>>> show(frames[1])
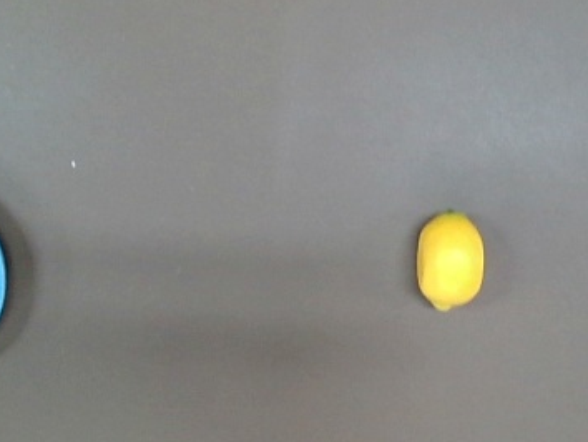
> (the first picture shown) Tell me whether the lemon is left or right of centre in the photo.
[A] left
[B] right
[B]
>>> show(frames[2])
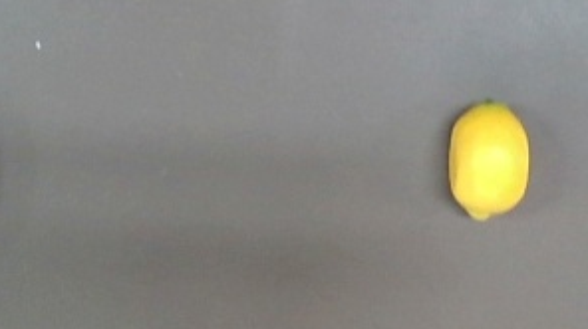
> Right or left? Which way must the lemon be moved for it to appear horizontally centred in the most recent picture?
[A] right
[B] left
[B]
